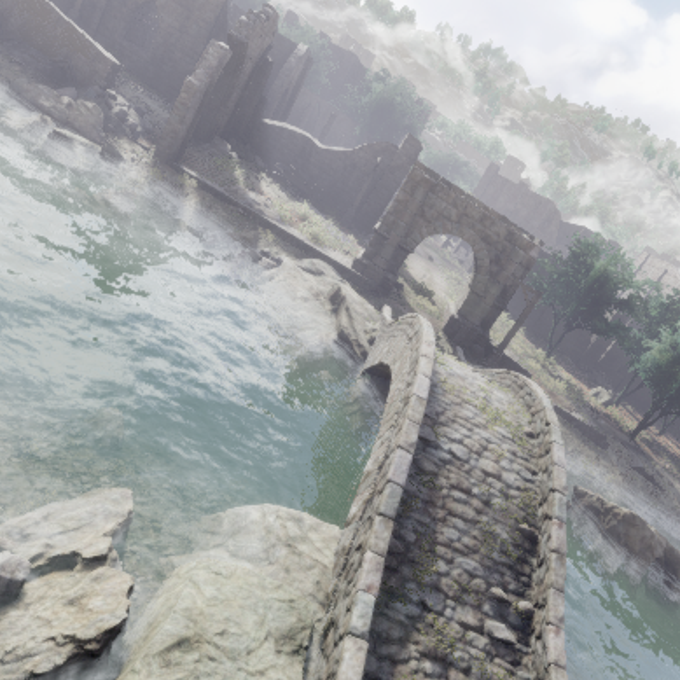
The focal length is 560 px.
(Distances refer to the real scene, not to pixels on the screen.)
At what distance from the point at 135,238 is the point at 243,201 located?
6.99 meters

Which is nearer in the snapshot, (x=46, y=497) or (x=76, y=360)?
(x=46, y=497)

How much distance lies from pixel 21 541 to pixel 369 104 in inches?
2366

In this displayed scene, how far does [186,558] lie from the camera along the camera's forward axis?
10256 millimetres

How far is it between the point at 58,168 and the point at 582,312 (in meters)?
29.4

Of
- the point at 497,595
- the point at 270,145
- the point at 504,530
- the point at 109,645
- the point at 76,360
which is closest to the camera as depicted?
the point at 109,645

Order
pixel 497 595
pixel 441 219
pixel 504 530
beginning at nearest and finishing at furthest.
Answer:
pixel 497 595
pixel 504 530
pixel 441 219

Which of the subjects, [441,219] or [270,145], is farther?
[270,145]

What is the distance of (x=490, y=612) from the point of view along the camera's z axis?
394 inches

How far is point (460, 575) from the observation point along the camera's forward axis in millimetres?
10249

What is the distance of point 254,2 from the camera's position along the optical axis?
64.1 metres

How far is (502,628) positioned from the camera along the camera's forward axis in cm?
979

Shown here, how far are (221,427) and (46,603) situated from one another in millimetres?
7830

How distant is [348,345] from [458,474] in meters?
10.4

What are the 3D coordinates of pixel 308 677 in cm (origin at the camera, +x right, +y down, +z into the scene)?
(-43, 519, 863)

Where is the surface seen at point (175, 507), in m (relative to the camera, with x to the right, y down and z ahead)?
(-3.16, 3.35, 11.66)

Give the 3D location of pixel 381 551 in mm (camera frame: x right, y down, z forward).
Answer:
(749, 3540, 9253)

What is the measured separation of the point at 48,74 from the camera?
89.6 feet

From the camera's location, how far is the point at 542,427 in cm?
1361

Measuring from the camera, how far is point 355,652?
7.87 meters

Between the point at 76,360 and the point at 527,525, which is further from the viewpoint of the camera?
the point at 76,360

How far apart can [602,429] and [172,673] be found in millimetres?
29623

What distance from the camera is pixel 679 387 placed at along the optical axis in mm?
30795
